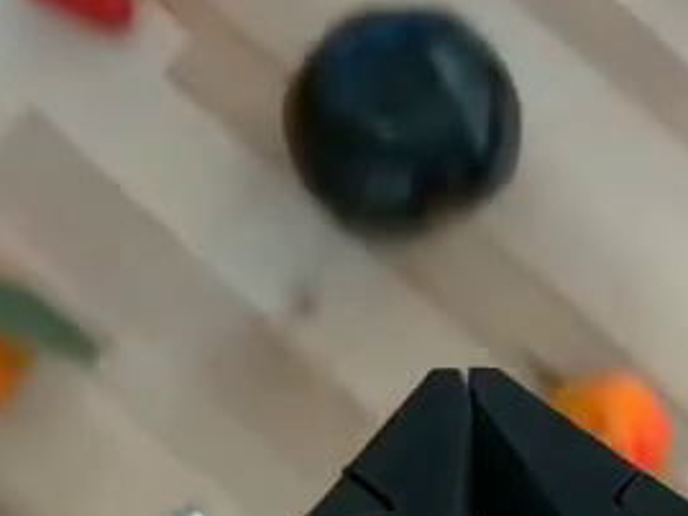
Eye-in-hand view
[INFO] the dark round fruit width estimate: 5.3 cm
[INFO] the small orange berry z-depth: 20.8 cm
[INFO] range to the dark round fruit: 18.3 cm
